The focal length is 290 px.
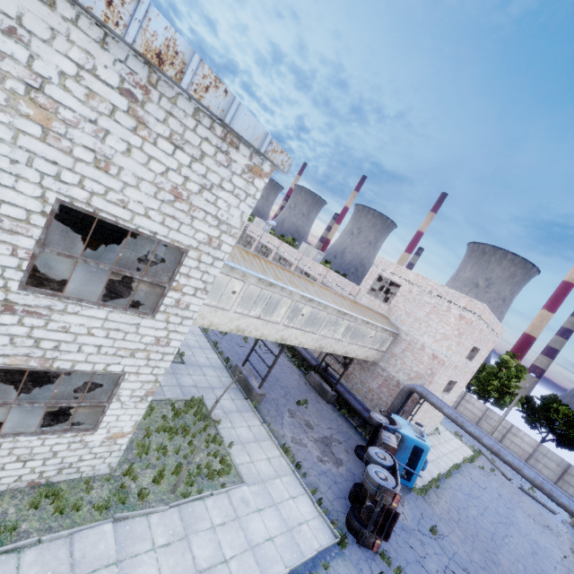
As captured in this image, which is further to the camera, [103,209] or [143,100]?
[103,209]

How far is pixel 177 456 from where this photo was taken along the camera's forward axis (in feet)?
37.1

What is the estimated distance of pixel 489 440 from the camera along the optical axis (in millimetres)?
16453

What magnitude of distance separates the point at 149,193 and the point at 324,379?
78.8ft

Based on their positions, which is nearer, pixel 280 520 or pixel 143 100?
pixel 143 100

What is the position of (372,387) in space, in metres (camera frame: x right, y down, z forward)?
(7.13, 8.32, 23.89)

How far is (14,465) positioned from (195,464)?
5.74m

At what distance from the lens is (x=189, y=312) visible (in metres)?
8.46

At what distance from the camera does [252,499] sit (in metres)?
11.3

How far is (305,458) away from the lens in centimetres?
1521

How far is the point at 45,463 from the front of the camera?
7957 mm

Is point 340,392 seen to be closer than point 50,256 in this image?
No

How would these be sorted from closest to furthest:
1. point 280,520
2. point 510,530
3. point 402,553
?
point 280,520 → point 402,553 → point 510,530

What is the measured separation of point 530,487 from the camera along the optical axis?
28.8 metres

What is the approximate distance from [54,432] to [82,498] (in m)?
2.17

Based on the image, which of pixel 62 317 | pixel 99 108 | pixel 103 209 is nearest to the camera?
pixel 99 108

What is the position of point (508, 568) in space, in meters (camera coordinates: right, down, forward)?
(12.23, 15.49, 15.81)

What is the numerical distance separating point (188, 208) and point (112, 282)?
19.9 ft

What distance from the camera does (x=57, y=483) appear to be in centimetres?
839

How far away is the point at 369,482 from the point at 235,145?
13619mm

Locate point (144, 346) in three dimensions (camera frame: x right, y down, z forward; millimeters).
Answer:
(-4021, 1687, 8117)

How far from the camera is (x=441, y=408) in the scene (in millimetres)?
18344

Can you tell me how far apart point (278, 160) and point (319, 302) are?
31.5 feet
